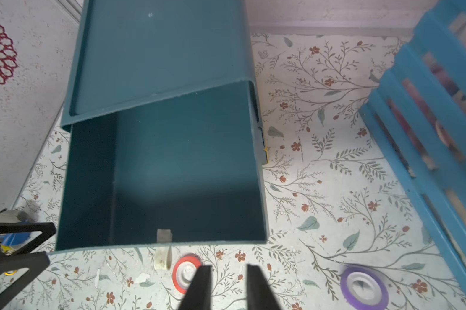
### What translation, sideways and vertical only, points the jaws at the purple tape roll?
Right: 0.196 m and down: 0.194 m

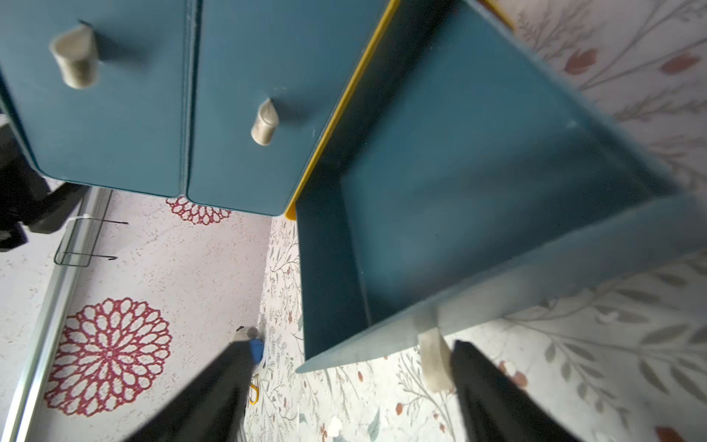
### What translation, sideways and vertical only, points the jaws at the drawer handle at column 266, row 123?
Left: 0.044 m and up: 0.071 m

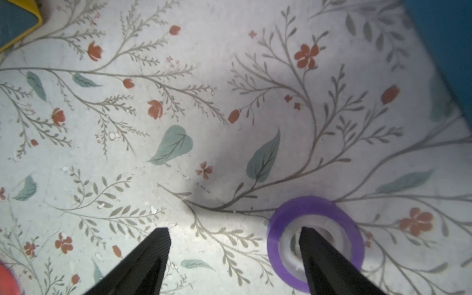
### What translation, sideways and vertical only, points the jaws at the purple tape roll?
Right: 0.044 m and up: 0.013 m

